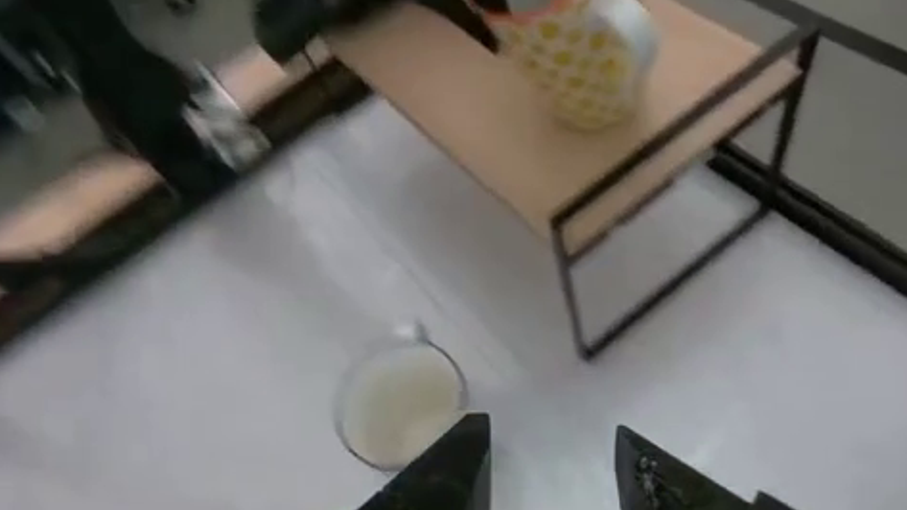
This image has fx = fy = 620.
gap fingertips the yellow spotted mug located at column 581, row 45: 274 millimetres
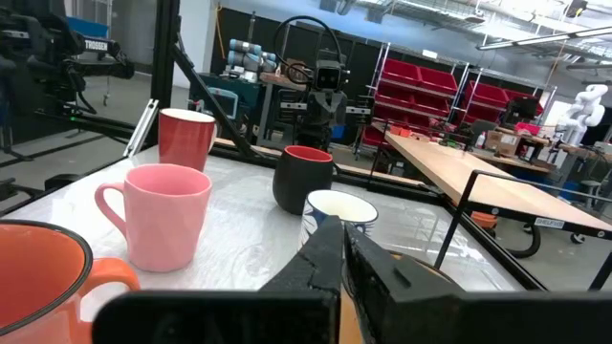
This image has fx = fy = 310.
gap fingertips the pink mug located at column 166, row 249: 276 millimetres
